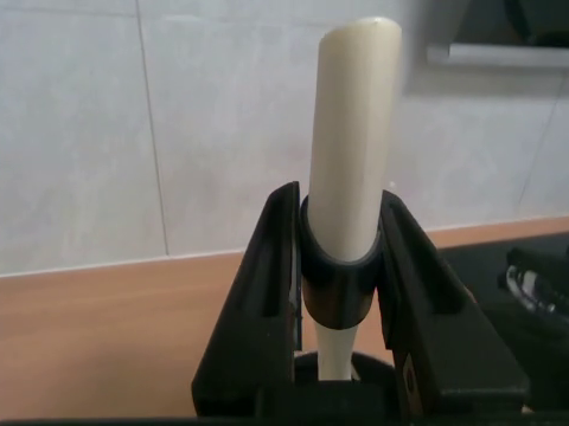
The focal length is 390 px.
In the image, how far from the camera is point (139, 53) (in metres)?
0.570

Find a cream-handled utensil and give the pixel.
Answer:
(356, 118)

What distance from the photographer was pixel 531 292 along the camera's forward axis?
25.54 inches

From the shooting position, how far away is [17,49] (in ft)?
1.742

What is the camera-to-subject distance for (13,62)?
538 millimetres

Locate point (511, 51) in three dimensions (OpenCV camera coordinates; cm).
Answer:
(38.1, -27.3, 62.4)

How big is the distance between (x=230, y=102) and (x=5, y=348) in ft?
1.512

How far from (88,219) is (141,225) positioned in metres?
0.086

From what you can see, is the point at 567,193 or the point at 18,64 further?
the point at 567,193

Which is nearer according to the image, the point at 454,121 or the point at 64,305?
the point at 64,305

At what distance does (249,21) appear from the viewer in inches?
22.99

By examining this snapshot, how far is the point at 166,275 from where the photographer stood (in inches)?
25.53

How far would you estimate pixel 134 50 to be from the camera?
1.856ft

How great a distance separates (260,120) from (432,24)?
1.128 ft

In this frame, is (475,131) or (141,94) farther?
(475,131)

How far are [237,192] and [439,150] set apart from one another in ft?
1.412

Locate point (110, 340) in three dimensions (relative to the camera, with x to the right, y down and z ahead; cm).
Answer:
(-23.0, 16.9, 51.7)

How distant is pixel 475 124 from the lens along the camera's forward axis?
2.593 ft
